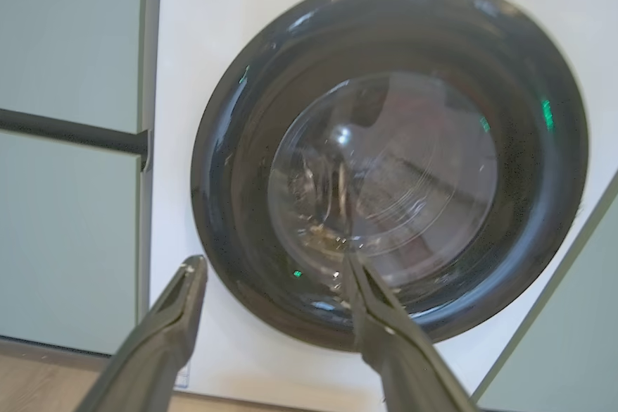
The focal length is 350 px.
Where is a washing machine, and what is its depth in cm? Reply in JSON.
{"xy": [416, 107], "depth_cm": 42.7}
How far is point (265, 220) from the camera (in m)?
0.48
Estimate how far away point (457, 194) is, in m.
0.47
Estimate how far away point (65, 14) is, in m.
0.37
